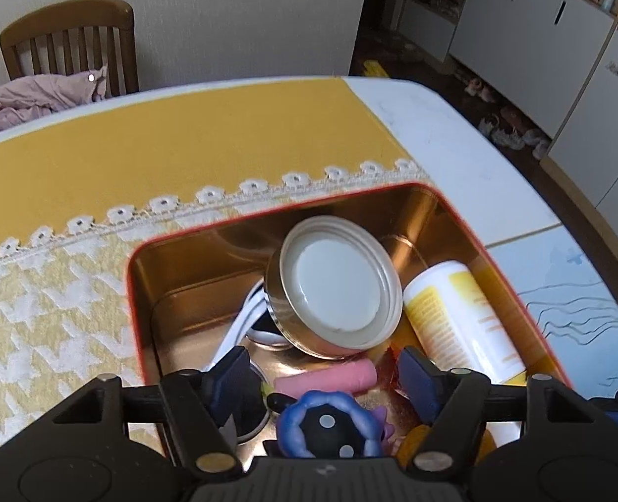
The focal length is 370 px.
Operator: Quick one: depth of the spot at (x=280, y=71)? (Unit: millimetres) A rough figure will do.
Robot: 1098
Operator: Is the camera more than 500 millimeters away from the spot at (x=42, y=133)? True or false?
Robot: false
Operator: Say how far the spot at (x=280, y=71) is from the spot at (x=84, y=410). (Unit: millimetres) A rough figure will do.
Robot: 1196
